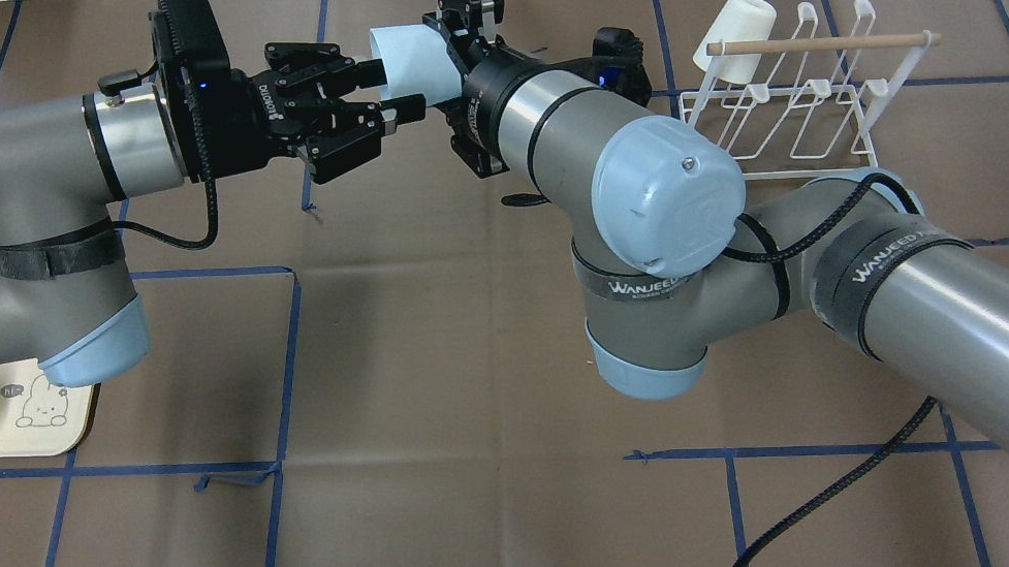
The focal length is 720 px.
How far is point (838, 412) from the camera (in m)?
0.79
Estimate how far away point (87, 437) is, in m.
0.82
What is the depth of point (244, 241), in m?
0.92
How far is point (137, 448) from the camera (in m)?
0.81
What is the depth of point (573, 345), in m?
0.84
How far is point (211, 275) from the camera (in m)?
0.90
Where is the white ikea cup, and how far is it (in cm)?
(744, 18), 81.9 cm
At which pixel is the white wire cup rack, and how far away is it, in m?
(815, 107), 0.949 m
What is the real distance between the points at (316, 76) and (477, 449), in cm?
43.9
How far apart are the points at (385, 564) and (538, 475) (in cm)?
18.3
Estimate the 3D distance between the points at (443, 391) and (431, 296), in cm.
11.7
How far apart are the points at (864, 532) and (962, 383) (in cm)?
48.1
